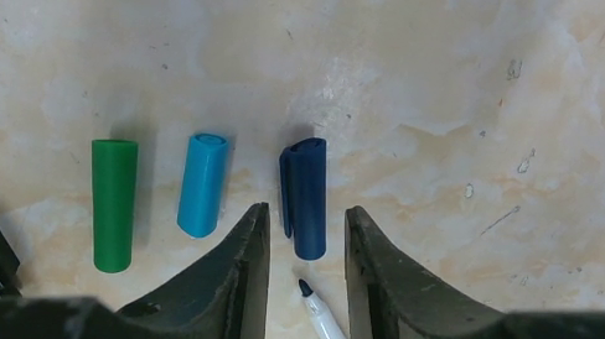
- distance, fingertips to the uncapped pen @ (327, 329) (mm): 57
- fingers to the dark blue cap @ (303, 186) forward along the approach axis (mm): 10
- sideways alignment to the dark blue cap @ (303, 186) (mm; count left as positive): +2
